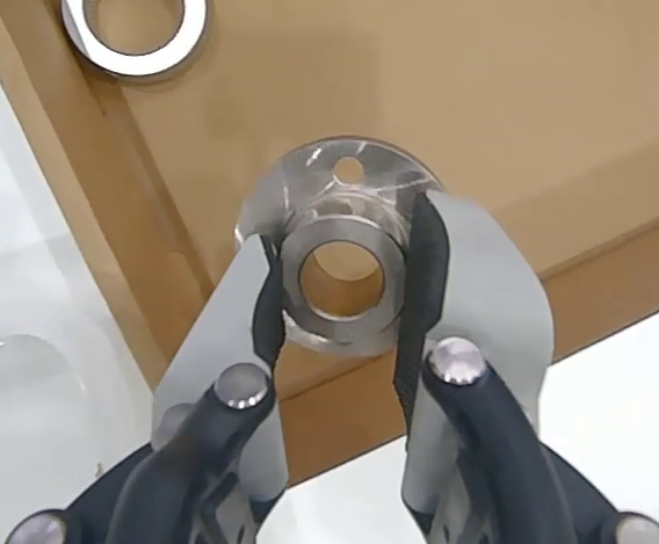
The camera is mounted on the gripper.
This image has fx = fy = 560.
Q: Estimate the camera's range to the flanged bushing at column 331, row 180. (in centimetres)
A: 12.4 cm.
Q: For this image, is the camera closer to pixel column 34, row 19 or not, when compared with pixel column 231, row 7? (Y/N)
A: Y.
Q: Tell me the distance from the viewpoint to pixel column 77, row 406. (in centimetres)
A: 23.4 cm.
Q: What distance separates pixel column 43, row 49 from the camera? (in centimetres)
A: 17.1 cm.
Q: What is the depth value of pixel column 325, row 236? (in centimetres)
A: 12.2 cm.
